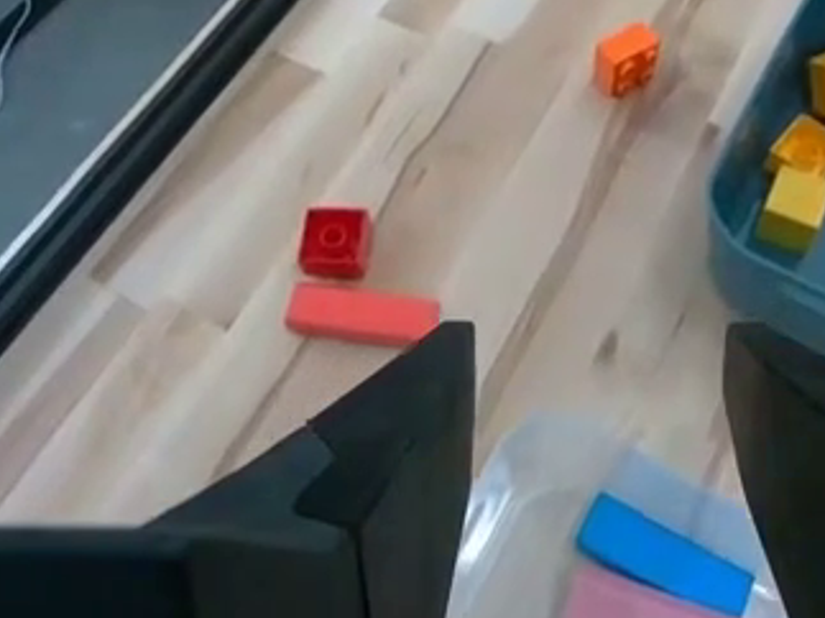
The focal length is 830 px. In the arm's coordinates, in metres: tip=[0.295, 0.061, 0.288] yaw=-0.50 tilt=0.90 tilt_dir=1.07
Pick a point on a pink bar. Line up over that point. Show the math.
Pink bar: at (619, 614)
Where the gripper would land: (550, 609)
Error right in the picture ≈ 0.029 m
Error up in the picture ≈ -0.003 m
Picture right, in the arm's axes = (cos(yaw), sin(yaw)) = (cos(-0.50), sin(-0.50)) = (0.878, -0.479)
Picture up, in the arm's axes = (-sin(yaw), cos(yaw)) = (0.479, 0.878)
Move = error right × picture right + error up × picture up = 0.029 × (0.878, -0.479) + (-0.003) × (0.479, 0.878) = (0.024, -0.017) m
Goal = tip + move = (0.295, 0.061) + (0.024, -0.017) = (0.319, 0.044) m
Length of the move = √(0.024² + (-0.017)²) = 0.029 m
Lined up to begin with (within 0.02 m)? 0.029 ≥ 0.02, so no
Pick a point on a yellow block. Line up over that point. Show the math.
Yellow block: at (803, 190)
Where the gripper would land: (550, 609)
Error right in the picture ≈ 0.131 m
Error up in the picture ≈ 0.192 m
Picture right, in the arm's axes = (cos(yaw), sin(yaw)) = (cos(-0.50), sin(-0.50)) = (0.878, -0.479)
Picture up, in the arm's axes = (-sin(yaw), cos(yaw)) = (0.479, 0.878)
Move = error right × picture right + error up × picture up = 0.131 × (0.878, -0.479) + 0.192 × (0.479, 0.878) = (0.207, 0.106) m
Goal = tip + move = (0.295, 0.061) + (0.207, 0.106) = (0.502, 0.167) m
Length of the move = √(0.207² + 0.106²) = 0.233 m
Lined up to begin with (within 0.02 m)? 0.233 ≥ 0.02, so no
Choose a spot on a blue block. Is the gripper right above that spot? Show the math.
Blue block: at (627, 542)
Where the gripper would land: (550, 609)
Error right in the picture ≈ 0.033 m
Error up in the picture ≈ 0.025 m
Picture right, in the arm's axes = (cos(yaw), sin(yaw)) = (cos(-0.50), sin(-0.50)) = (0.878, -0.479)
Picture up, in the arm's axes = (-sin(yaw), cos(yaw)) = (0.479, 0.878)
Move = error right × picture right + error up × picture up = 0.033 × (0.878, -0.479) + 0.025 × (0.479, 0.878) = (0.041, 0.006) m
Goal = tip + move = (0.295, 0.061) + (0.041, 0.006) = (0.336, 0.067) m
Length of the move = √(0.041² + 0.006²) = 0.041 m
Lined up (within 0.02 m)? 0.041 ≥ 0.02, so no
